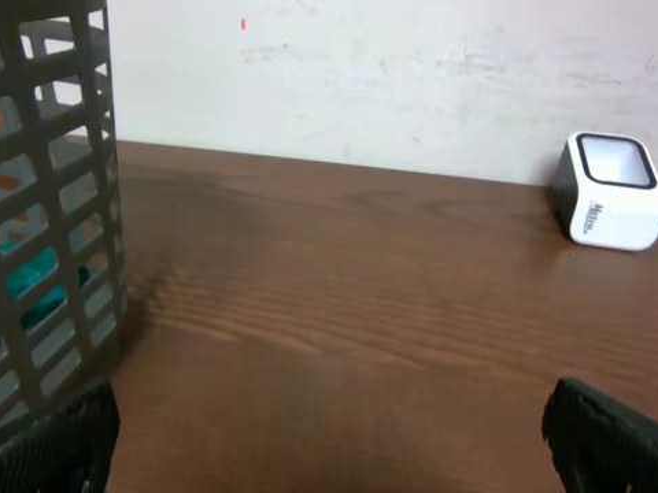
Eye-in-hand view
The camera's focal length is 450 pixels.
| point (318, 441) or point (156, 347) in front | point (318, 441) |
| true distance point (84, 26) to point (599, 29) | 519 mm |
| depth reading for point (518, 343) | 342 mm |
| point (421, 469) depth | 253 mm |
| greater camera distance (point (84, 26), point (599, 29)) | point (599, 29) |
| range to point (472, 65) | 522 mm |
